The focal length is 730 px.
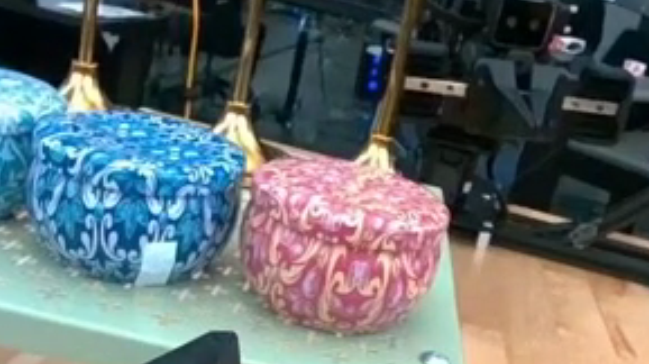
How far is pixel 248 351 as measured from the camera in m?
0.201

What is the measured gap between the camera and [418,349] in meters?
0.221

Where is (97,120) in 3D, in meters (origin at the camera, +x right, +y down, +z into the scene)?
(-0.072, -0.019, 0.243)

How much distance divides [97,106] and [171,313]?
16.8cm

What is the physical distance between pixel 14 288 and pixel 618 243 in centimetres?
70.8

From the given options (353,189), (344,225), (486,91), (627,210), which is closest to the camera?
(344,225)

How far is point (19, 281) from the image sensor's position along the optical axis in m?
0.213

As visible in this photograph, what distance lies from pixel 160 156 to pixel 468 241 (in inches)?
22.27

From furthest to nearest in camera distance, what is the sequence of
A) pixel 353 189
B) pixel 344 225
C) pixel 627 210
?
1. pixel 627 210
2. pixel 353 189
3. pixel 344 225

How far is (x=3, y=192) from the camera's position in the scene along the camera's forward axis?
0.239 metres

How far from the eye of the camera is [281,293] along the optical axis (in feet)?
0.706

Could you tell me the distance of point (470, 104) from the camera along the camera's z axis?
22.49 inches

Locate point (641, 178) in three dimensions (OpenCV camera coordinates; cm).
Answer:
(47.0, -0.5, 103.7)

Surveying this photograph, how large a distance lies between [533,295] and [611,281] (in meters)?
0.134

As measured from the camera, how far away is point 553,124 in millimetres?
533

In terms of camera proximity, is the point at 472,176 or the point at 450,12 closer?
the point at 450,12

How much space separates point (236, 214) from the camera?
0.235 m

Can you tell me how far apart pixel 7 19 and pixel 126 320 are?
2369 mm

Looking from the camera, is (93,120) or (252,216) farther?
(93,120)

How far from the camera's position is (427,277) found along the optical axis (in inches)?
8.71

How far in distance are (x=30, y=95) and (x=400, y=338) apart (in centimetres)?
14.4

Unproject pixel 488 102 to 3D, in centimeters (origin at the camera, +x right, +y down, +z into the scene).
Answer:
(12.8, -6.1, 55.7)

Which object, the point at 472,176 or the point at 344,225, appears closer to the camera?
the point at 344,225
